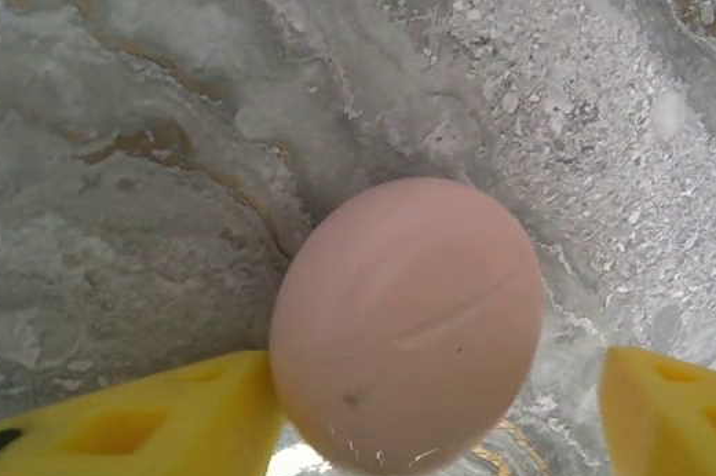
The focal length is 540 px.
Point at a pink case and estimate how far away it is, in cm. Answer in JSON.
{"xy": [408, 319], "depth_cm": 7.6}
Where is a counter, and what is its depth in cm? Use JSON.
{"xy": [668, 51], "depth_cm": 13.1}
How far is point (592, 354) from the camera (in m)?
0.129
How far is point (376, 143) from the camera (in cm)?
9.9
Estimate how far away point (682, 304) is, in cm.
14.2
